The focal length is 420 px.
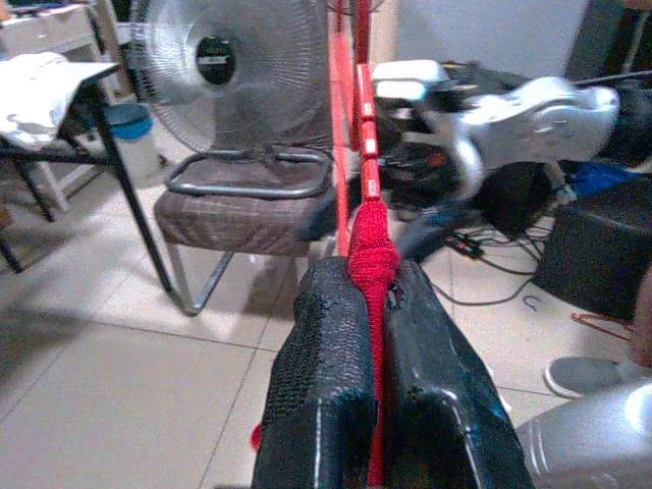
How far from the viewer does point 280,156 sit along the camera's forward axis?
1.149 metres

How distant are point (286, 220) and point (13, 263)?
3.428ft

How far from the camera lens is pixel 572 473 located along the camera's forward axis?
38.1 centimetres

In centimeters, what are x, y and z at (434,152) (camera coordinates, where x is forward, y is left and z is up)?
(26.4, -6.7, 6.1)

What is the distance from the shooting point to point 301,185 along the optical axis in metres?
1.058

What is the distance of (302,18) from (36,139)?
57.3cm

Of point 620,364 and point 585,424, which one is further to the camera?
point 620,364

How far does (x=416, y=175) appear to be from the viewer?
274 millimetres

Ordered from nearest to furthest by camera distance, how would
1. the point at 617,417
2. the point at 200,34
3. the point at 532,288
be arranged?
the point at 617,417, the point at 200,34, the point at 532,288

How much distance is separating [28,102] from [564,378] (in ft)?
4.186

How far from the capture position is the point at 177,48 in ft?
2.983

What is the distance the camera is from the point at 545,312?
1144 mm

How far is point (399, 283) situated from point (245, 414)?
1055mm

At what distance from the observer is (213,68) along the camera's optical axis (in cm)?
90.1

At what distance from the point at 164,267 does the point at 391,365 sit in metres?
1.356

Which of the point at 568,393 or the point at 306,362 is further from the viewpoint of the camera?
the point at 568,393

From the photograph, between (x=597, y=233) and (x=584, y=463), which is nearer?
(x=584, y=463)

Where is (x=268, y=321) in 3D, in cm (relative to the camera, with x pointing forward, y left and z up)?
(126.4, 18.6, -22.7)

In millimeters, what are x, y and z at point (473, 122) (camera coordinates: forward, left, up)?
(266, -93, 80)

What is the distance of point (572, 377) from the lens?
3.175ft

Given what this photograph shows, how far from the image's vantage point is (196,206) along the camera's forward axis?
103.5cm

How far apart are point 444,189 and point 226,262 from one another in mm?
1265

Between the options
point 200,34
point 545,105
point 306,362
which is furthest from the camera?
point 200,34
